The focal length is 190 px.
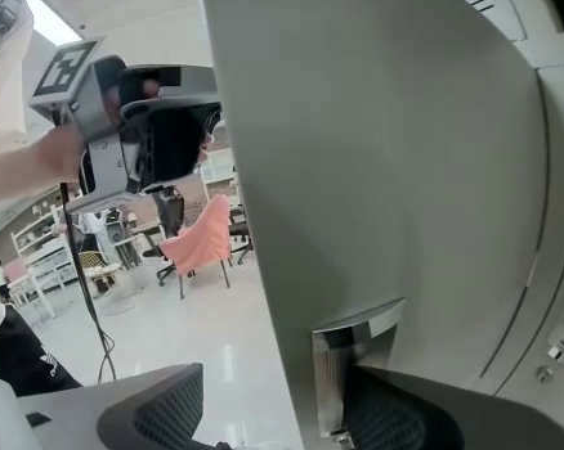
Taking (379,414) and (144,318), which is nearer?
(379,414)

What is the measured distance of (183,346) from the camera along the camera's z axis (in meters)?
1.07

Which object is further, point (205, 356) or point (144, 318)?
point (144, 318)

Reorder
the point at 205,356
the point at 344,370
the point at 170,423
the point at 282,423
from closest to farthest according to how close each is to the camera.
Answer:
the point at 170,423 < the point at 344,370 < the point at 282,423 < the point at 205,356

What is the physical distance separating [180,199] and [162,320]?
4.617 ft

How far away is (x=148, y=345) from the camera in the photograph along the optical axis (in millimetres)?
1094

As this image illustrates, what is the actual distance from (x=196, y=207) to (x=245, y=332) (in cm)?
383.2

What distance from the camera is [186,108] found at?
0.539 ft

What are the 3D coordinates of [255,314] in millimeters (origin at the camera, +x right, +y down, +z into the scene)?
(-195, 656, 1326)

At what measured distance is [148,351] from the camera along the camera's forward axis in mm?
1029

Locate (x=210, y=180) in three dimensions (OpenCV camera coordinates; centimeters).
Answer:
(-159.3, -103.9, 431.3)

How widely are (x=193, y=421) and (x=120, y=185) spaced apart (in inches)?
7.98

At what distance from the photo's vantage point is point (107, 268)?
5.726 feet

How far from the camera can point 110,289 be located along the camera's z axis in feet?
6.73

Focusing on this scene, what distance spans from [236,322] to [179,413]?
4.515 ft

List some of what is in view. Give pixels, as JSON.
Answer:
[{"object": "recessed handle", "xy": [332, 379]}]

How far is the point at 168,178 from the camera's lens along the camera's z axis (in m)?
0.19

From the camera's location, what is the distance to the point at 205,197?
437.2 centimetres
